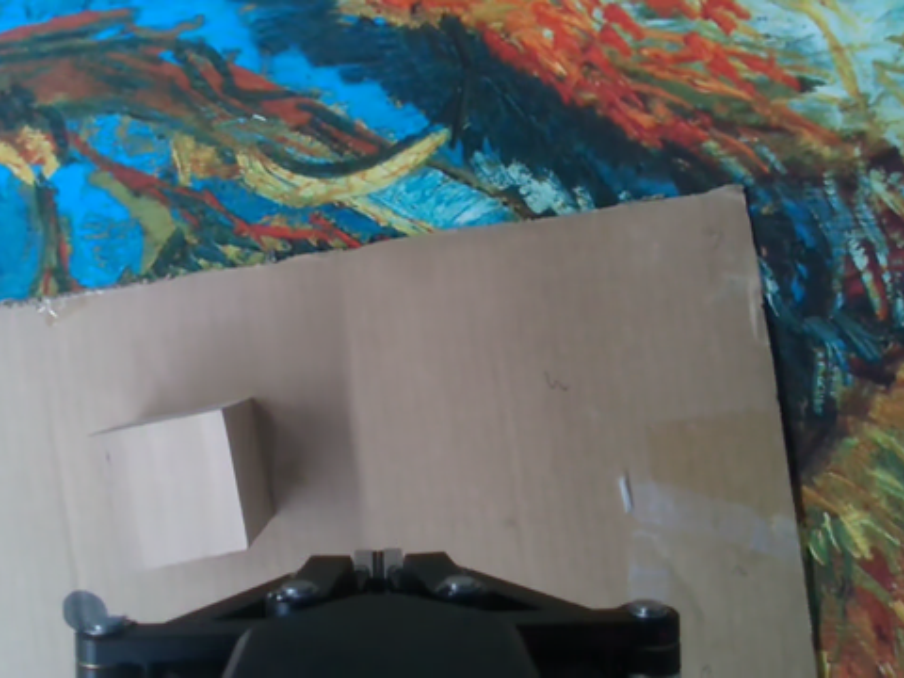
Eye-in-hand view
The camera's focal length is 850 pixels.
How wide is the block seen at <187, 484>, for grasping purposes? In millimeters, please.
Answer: Approx. 67 millimeters.
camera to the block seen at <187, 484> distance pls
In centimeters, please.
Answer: Approx. 35.8 centimeters.
